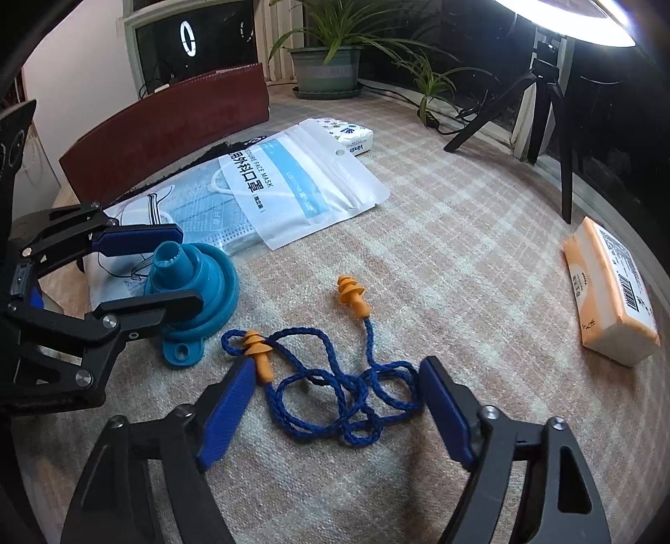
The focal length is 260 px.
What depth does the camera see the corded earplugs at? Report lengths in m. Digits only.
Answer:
0.112
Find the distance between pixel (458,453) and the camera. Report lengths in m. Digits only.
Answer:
0.063
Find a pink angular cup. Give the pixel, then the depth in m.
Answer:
Not in the image.
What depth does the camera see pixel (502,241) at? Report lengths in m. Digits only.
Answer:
0.173
